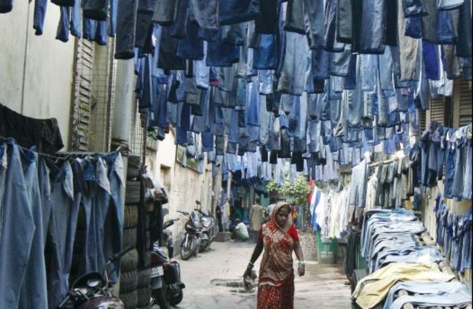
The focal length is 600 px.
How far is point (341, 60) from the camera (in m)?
6.23
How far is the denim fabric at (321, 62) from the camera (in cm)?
620.3
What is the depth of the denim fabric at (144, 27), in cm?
535.2
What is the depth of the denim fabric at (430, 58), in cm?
591.0
